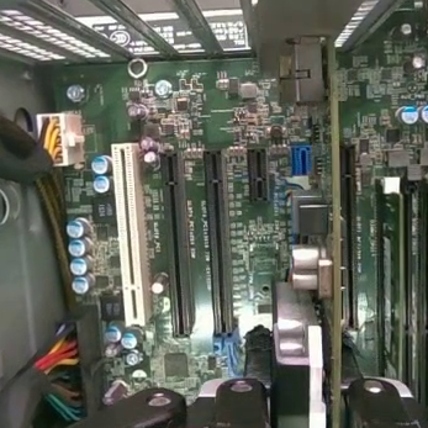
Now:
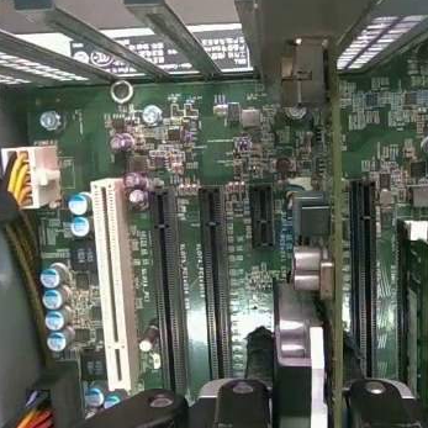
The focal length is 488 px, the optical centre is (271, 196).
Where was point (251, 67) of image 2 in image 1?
[248, 46]
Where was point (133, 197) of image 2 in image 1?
[147, 158]
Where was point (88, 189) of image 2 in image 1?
[108, 151]
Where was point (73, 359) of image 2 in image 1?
[93, 303]
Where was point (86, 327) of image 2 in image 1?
[105, 274]
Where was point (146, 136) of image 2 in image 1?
[158, 106]
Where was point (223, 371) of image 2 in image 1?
[225, 317]
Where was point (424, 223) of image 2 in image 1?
[397, 179]
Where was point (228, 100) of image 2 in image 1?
[229, 75]
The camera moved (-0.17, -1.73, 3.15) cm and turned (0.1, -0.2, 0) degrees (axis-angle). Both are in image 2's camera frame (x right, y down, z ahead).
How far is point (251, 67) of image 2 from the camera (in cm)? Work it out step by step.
Same point in image 1: (248, 46)
Lens distortion: small
Corrected for the turn = (248, 46) rotated by (-0.1, 0.2, 0) degrees = (250, 47)
Parallax in y = 47 - 67 = -20 px
Pixels from centre = 47 - 196 = -149 px
Depth = (focal length × move down - pixels from centre × move ahead) / parallax = (488 × (-1.73) - (-149) × 3.15) / (-20) = (-844.24 - (-469.35)) / (-20) = -374.89 / (-20) = 18.7 cm
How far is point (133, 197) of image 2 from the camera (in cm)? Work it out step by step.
Same point in image 1: (147, 158)
Lens distortion: small
Corrected for the turn = (147, 158) rotated by (-0.1, 0.2, 0) degrees = (149, 159)
Parallax in y = 159 - 197 = -38 px
Pixels from centre = 159 - 196 = -37 px
Depth = (focal length × move down - pixels from centre × move ahead) / parallax = (488 × (-1.73) - (-37) × 3.15) / (-38) = (-844.24 - (-116.55)) / (-38) = -727.69 / (-38) = 19.1 cm
